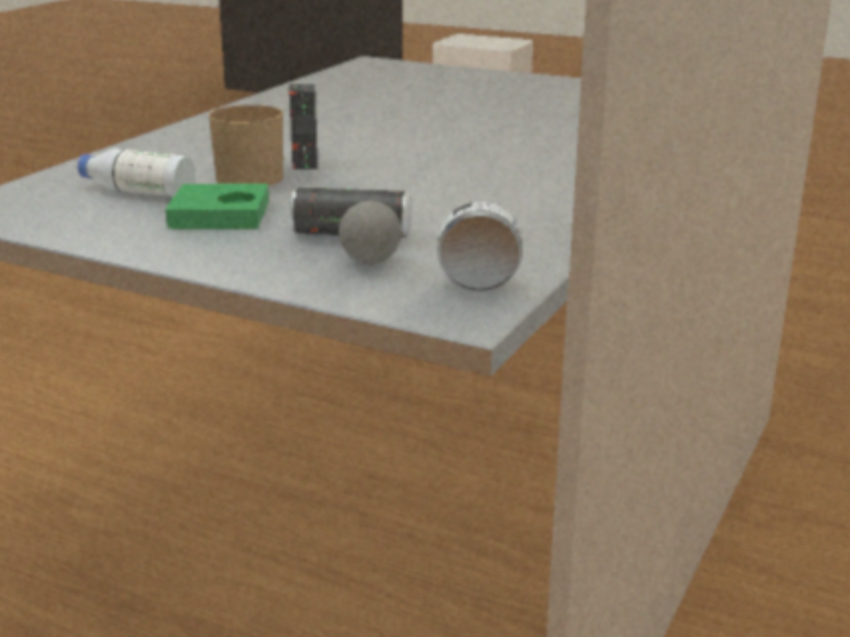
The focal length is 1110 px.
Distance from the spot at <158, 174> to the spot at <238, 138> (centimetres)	11.1
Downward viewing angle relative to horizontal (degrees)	24
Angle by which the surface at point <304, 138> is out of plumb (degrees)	0
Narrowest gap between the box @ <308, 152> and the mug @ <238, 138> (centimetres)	1.6
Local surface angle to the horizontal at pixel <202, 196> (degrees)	0
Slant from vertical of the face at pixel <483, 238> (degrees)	0
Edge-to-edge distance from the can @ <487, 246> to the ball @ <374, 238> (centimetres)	5.3
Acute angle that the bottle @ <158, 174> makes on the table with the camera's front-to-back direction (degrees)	71
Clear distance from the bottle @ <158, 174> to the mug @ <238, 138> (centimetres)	3.6
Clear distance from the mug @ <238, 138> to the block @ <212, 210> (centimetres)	5.4
